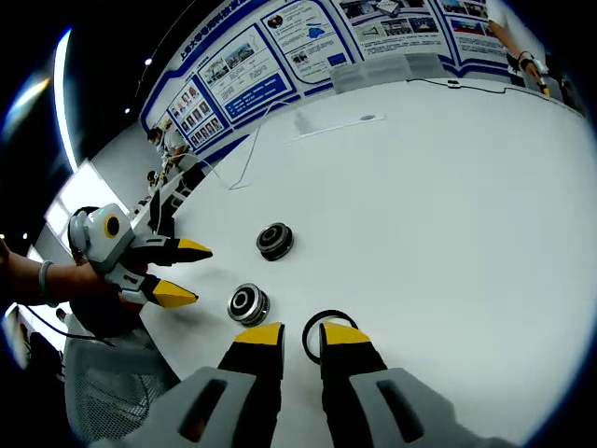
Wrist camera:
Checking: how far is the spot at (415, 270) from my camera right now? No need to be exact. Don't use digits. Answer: fourteen centimetres
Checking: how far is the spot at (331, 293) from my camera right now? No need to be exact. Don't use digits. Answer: sixteen centimetres
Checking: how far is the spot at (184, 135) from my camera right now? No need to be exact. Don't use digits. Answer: two hundred eighty-two centimetres
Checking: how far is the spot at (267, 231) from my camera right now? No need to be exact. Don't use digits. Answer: twenty-three centimetres
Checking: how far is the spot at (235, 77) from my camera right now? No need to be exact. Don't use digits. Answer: one hundred eighty-one centimetres
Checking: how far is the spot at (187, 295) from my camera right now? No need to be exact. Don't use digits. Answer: seventeen centimetres
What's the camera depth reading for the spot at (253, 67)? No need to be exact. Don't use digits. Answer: one hundred sixty-seven centimetres
